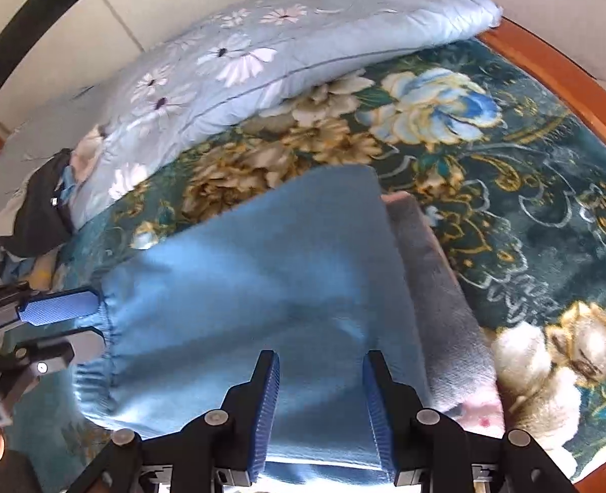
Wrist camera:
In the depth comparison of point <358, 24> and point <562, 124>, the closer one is point <562, 124>.
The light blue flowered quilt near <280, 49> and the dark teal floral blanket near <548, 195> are 47cm apart.
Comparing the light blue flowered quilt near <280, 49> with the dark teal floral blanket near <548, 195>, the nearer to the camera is the dark teal floral blanket.
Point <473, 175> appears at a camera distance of 31cm.
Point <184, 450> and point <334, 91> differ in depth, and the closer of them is point <184, 450>.
